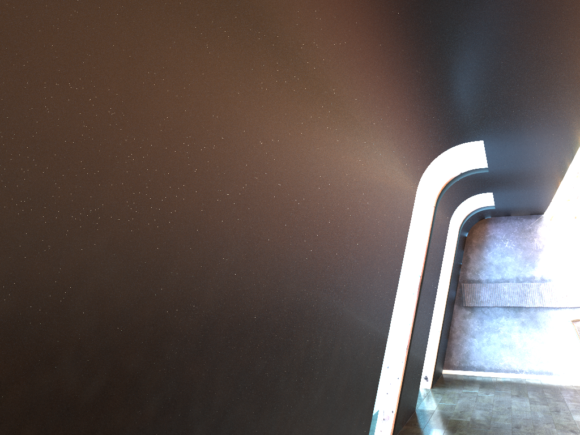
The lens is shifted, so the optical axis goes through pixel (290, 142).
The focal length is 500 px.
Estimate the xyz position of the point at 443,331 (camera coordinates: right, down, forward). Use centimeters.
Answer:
(274, 337, 889)

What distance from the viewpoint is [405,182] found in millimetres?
4335

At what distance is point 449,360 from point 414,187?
22.7ft

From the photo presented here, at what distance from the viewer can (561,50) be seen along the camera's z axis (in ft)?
9.62

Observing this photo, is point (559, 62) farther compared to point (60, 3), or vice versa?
point (559, 62)

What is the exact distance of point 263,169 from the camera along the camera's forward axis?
77.4 inches

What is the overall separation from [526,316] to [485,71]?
27.0 ft

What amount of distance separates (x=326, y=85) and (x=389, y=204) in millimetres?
1801

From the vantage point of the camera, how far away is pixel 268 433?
2.40m

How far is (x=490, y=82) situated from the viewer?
11.1 feet

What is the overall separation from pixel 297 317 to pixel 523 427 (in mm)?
5381

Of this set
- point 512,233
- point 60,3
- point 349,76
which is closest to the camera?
point 60,3

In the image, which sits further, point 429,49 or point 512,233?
point 512,233

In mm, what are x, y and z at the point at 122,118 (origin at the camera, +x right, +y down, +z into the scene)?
(-425, -63, 1258)

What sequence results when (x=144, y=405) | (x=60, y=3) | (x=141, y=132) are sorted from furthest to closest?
(x=144, y=405) → (x=141, y=132) → (x=60, y=3)

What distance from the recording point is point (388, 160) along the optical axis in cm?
369

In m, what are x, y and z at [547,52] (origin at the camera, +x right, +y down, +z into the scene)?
(1.53, -0.54, 2.96)

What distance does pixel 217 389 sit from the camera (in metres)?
1.89

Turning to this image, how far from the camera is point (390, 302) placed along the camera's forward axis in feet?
14.7

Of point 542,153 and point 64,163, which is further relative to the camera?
point 542,153

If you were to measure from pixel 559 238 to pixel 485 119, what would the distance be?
7076 millimetres

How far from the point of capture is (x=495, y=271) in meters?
10.1

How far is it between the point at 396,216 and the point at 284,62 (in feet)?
8.43
